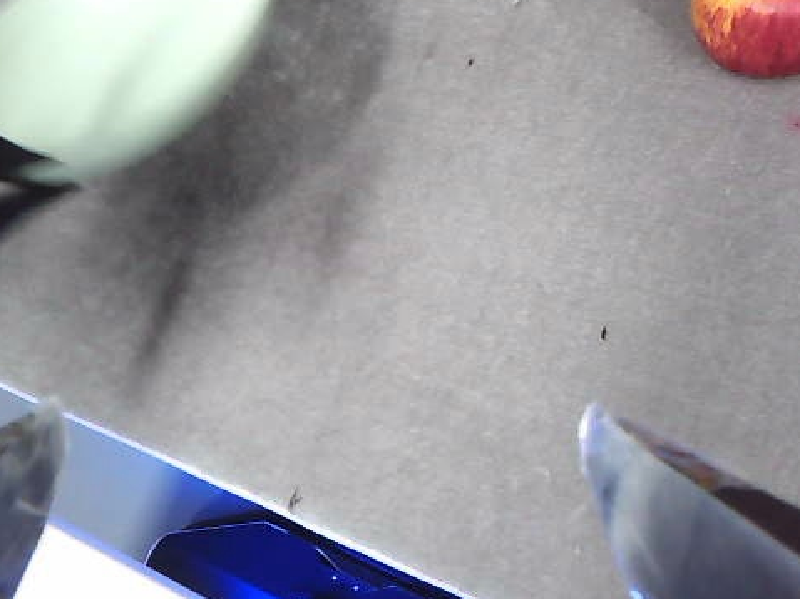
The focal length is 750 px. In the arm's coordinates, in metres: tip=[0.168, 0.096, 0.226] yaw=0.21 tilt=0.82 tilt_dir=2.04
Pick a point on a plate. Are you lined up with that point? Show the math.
Plate: at (124, 40)
Going straight down, the gripper lands at: (456, 540)
Offset right in the picture ≈ -0.176 m
Offset up in the picture ≈ 0.279 m
Picture right, in the arm's axes = (cos(yaw), sin(yaw)) = (cos(0.21), sin(0.21)) = (0.978, 0.208)
Picture up, in the arm's axes = (-sin(yaw), cos(yaw)) = (-0.208, 0.978)
Move = offset right × picture right + offset up × picture up = -0.176 × (0.978, 0.208) + 0.279 × (-0.208, 0.978) = (-0.230, 0.236) m
New position = tip + move = (0.168, 0.096) + (-0.230, 0.236) = (-0.062, 0.332) m
Length of the move = √((-0.230)² + 0.236²) = 0.330 m
Lined up (within 0.02 m)? 0.330 ≥ 0.02, so no
